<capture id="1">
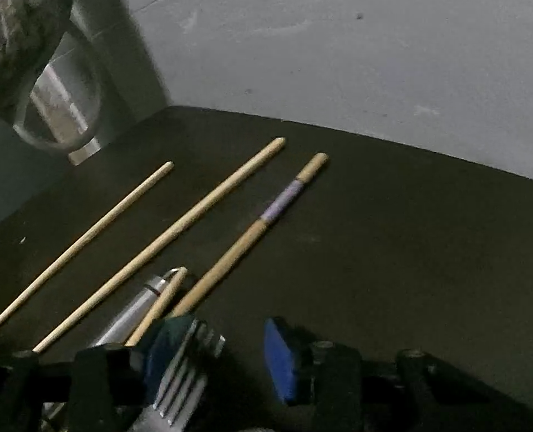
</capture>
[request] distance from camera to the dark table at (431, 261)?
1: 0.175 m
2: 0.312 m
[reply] 1
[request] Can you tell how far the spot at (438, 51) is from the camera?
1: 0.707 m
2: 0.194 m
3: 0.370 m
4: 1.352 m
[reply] 2
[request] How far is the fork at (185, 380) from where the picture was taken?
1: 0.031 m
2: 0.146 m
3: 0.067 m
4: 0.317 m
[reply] 2
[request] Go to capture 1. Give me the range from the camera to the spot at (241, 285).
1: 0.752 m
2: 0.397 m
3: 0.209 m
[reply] 3
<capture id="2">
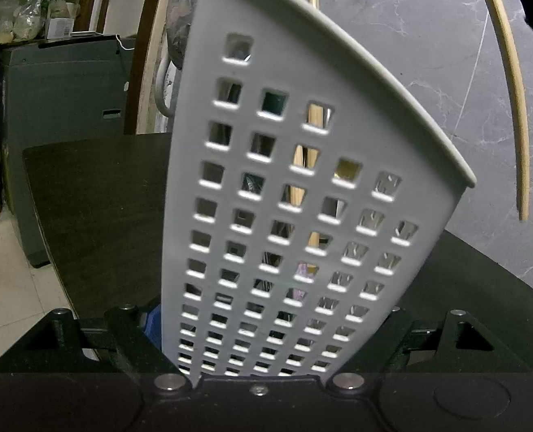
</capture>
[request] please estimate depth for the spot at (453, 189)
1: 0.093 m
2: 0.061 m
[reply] 2
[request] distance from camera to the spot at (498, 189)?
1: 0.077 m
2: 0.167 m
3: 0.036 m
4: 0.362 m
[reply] 4
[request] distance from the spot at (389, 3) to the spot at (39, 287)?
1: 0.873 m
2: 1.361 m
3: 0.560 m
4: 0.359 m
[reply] 2
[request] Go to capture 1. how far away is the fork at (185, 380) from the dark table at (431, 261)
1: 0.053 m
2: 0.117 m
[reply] 2
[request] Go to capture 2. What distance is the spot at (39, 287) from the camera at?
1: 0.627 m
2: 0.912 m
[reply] 2
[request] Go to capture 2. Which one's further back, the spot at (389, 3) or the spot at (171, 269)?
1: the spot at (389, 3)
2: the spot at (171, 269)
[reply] 1
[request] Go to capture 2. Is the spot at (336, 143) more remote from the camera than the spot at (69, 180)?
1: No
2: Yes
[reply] 1
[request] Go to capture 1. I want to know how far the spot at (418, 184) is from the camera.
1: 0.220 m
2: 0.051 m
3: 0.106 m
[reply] 1
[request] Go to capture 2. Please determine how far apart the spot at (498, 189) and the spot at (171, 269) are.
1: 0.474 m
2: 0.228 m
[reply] 1
